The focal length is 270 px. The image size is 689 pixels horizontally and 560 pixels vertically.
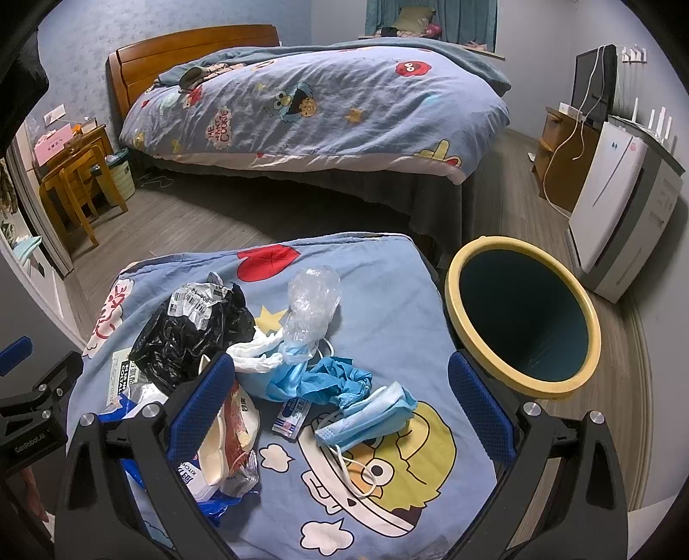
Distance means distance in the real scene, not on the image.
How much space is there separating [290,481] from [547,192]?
1.55m

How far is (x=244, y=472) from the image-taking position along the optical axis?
0.17 metres

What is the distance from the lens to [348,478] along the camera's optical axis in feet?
0.60

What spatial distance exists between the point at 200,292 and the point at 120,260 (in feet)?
2.82

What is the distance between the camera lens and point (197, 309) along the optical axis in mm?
235

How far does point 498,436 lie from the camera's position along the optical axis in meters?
0.06

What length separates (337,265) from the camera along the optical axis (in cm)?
35.8

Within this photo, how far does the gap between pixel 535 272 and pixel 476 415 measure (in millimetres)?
393

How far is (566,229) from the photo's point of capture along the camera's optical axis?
2.880ft

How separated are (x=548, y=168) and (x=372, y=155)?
3.810ft

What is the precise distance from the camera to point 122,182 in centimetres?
103.3

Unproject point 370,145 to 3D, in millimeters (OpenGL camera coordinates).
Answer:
(58, 264, -461)

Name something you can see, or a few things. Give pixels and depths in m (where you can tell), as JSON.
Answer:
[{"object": "wooden cabinet", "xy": [560, 168]}, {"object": "yellow-rimmed teal bin", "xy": [523, 317], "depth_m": 0.396}, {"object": "blue glove", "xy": [340, 381], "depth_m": 0.218}, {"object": "blue cartoon cloth", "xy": [388, 276], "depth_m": 0.345}, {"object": "snack wrapper", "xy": [235, 435], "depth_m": 0.182}, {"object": "large bed", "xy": [323, 112], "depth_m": 0.539}]

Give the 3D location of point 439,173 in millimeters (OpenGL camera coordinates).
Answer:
(159, 176, -384)

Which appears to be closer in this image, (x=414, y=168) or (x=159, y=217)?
(x=414, y=168)

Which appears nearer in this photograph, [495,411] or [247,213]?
[495,411]

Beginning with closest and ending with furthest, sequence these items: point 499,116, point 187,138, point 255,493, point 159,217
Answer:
point 255,493 < point 499,116 < point 187,138 < point 159,217

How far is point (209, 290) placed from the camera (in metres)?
0.25
